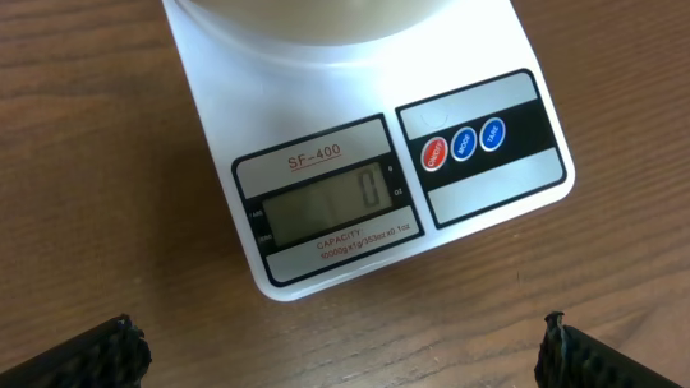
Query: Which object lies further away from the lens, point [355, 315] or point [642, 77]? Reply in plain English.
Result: Of the two, point [355, 315] and point [642, 77], the farther is point [642, 77].
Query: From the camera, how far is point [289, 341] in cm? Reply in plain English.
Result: The camera is separated from point [289, 341] by 17.6 cm.
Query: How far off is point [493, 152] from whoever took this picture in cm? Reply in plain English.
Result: From where the picture was taken, point [493, 152] is about 18.2 cm away.
